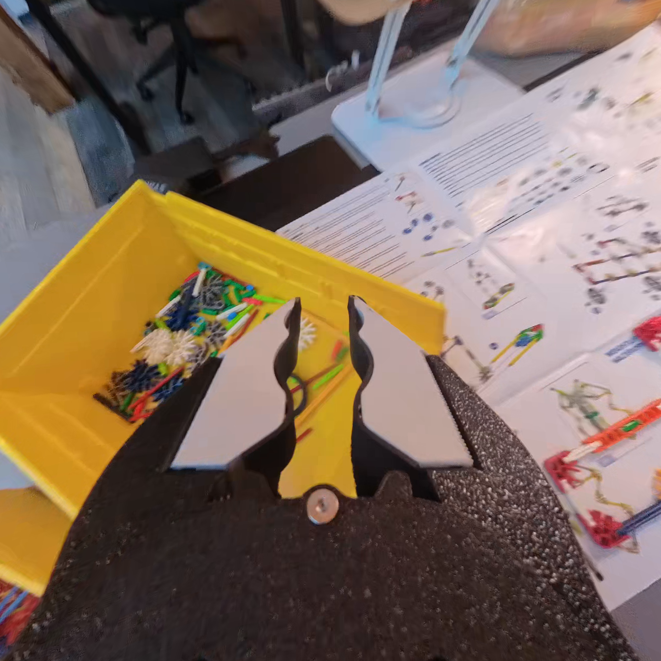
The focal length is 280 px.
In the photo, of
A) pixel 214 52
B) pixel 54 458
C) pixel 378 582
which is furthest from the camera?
pixel 214 52

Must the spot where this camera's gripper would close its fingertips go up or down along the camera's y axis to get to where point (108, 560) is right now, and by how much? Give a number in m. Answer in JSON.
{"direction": "down", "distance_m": 0.054}

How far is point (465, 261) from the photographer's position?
29.4cm

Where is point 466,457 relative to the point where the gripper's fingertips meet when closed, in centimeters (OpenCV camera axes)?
(3.2, 4.4, -8.8)

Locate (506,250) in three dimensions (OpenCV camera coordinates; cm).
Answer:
(18.6, -8.5, 29.3)

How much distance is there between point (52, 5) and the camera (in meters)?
2.214

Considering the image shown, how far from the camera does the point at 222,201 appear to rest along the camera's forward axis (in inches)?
14.24

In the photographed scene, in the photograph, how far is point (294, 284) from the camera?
25.0 centimetres

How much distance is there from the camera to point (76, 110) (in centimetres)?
164.0

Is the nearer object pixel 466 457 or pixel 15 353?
pixel 466 457

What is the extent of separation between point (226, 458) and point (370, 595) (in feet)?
0.127

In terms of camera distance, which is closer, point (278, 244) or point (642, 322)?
point (278, 244)

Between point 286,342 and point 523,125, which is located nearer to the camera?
point 286,342

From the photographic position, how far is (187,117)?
4.824 ft

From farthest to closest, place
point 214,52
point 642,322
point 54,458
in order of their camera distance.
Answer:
1. point 214,52
2. point 642,322
3. point 54,458

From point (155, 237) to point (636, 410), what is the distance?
0.458m

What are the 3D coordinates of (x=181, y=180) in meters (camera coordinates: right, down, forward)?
(-0.163, -0.164, 0.303)

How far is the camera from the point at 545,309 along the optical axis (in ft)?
0.878

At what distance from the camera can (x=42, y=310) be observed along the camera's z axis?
219mm

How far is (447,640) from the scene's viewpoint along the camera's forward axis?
0.038 m

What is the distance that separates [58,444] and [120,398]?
0.080 metres

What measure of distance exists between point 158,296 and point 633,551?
465 mm

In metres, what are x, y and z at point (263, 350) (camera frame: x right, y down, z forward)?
(-0.024, 0.007, 0.098)

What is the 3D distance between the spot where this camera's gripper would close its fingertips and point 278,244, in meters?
0.083

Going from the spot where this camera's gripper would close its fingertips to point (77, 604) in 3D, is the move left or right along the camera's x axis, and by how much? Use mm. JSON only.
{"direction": "left", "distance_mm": 39}

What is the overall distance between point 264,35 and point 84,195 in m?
1.485

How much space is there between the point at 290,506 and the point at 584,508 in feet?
0.915
